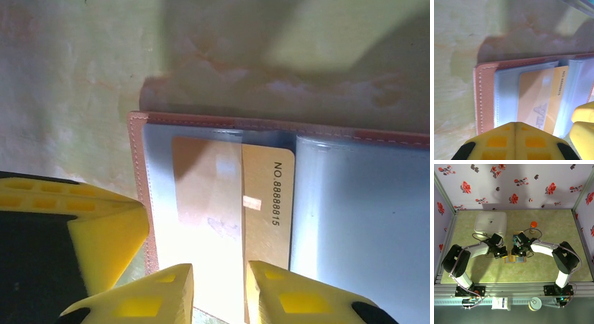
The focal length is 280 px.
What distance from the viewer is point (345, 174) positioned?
87 millimetres

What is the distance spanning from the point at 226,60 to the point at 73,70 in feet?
0.325

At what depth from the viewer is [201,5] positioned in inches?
4.17

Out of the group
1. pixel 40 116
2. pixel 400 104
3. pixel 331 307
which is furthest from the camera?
pixel 40 116

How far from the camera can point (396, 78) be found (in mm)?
81

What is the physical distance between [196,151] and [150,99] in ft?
0.123

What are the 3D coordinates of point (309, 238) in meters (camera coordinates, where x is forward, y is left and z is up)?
(0.099, -0.034, -0.027)

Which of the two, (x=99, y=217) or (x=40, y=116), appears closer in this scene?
(x=99, y=217)

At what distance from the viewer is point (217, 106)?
0.116 metres

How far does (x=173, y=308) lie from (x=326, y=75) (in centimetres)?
8.1

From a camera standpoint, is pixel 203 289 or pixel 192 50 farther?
pixel 203 289

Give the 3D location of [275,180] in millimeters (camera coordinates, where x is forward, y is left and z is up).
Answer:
(102, -22, -7)

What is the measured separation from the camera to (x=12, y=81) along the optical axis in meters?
0.197

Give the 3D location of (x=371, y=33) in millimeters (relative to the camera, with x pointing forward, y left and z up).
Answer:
(81, -46, 37)

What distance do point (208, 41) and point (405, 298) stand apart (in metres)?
0.110

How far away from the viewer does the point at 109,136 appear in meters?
0.157

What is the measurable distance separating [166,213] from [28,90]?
135 mm

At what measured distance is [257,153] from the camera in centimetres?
10.3

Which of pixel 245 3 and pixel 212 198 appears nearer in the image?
pixel 245 3

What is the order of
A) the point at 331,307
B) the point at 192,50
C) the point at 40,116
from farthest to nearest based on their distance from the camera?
the point at 40,116
the point at 192,50
the point at 331,307

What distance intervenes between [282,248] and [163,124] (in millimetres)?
72

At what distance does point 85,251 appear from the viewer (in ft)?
0.312

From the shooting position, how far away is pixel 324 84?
0.092 meters
